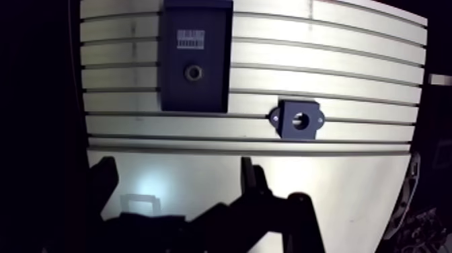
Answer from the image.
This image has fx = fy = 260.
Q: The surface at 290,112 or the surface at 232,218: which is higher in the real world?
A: It's the surface at 232,218.
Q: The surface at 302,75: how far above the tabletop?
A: Its height is 0.0 cm.
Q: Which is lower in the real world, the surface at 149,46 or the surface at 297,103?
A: The surface at 149,46 is lower.
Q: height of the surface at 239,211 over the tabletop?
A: It's 40.5 cm up.
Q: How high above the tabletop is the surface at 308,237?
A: Its height is 42.1 cm.
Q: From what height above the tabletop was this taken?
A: It's 49.5 cm up.
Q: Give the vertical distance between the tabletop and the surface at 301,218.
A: It's 40.8 cm up.
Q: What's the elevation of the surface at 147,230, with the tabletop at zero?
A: It's 41.4 cm up.
